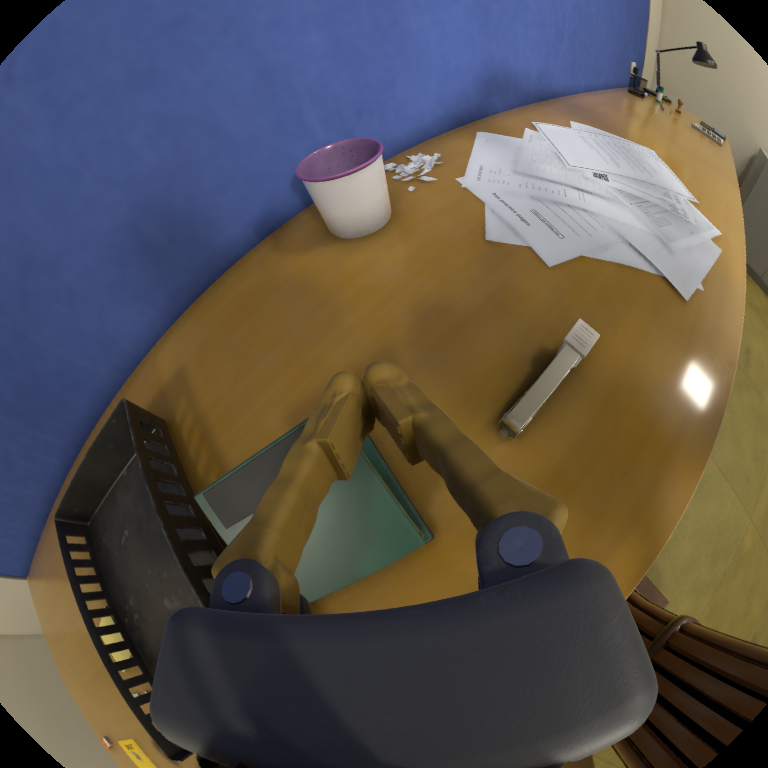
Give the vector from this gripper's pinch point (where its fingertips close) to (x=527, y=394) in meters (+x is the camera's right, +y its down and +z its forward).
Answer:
(0.108, 0.004, 0.061)

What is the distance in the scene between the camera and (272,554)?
6.8 cm

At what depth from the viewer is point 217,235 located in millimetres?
309

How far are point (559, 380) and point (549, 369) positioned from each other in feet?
0.036

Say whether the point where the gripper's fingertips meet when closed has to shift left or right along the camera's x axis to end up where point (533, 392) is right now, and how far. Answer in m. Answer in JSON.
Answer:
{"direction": "right", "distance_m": 0.112}

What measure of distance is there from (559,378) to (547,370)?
1.1 centimetres

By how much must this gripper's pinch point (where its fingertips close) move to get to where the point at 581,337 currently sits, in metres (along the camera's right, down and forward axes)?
(0.151, -0.038, 0.051)

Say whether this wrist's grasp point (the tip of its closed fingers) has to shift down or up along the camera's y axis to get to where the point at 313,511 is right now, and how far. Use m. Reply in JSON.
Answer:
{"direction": "down", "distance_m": 0.038}

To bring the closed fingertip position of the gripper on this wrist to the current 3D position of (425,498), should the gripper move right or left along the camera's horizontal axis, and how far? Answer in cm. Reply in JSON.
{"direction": "right", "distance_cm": 3.7}

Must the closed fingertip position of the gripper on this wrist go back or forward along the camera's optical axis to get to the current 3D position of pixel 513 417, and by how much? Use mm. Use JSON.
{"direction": "forward", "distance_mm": 61}

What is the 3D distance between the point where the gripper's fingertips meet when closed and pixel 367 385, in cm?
1.5

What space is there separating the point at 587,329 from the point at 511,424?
93mm

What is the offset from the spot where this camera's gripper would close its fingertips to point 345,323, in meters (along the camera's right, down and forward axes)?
(-0.029, -0.060, 0.139)

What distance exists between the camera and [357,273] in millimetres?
295

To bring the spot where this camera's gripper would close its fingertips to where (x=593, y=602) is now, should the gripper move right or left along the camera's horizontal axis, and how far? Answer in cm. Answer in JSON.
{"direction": "right", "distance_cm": 3.6}

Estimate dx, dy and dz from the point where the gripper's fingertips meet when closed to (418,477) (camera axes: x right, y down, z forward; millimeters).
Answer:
(32, 65, 76)

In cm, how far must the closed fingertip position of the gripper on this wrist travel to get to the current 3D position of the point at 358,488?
5.7

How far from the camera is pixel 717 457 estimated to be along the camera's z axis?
651 millimetres

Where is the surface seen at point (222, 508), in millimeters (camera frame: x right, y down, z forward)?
(-96, 74, 151)

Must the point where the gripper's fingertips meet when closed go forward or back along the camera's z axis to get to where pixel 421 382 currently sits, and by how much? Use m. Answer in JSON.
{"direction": "forward", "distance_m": 0.102}
